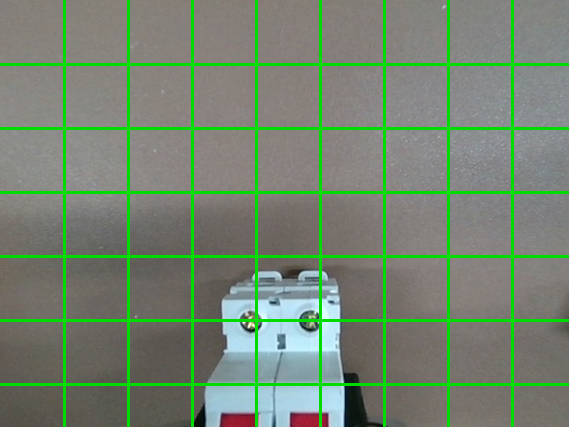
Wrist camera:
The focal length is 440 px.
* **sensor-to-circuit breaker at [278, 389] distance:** 11.5 centimetres
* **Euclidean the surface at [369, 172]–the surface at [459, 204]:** 3.8 centimetres
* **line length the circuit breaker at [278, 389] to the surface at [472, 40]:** 14.4 centimetres
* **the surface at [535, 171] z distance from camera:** 16.6 centimetres
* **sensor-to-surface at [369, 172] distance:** 17.3 centimetres
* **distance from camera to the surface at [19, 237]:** 19.1 centimetres
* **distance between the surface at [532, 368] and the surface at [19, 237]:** 22.0 centimetres
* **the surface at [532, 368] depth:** 17.0 centimetres
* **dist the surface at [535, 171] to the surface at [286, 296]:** 11.0 centimetres
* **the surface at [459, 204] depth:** 17.0 centimetres
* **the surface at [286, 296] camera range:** 14.1 centimetres
